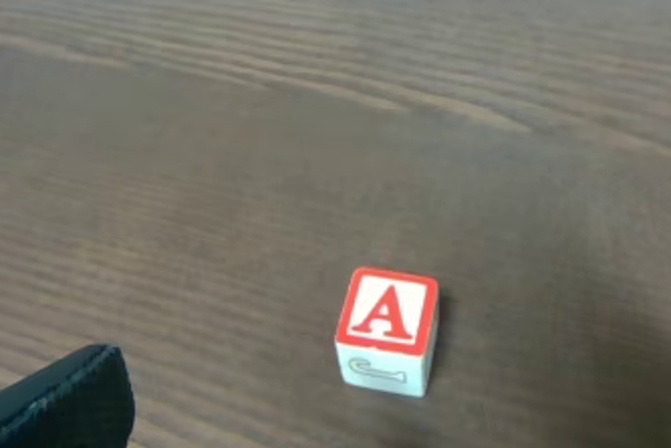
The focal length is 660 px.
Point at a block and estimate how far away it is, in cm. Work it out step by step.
Position in the image: (385, 340)
Edge pixels: (376, 388), (398, 273)
Span in pixels = √((398 − 376)² + (388 − 273)²) = 117 px
Actual span ≈ 4.0 cm
Depth = focal length × actual span / span in pixels = 660 × 4.0 / 117 = 22.6 cm
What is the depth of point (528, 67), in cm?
35.3
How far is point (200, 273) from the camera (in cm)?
26.6
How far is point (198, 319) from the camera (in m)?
0.252
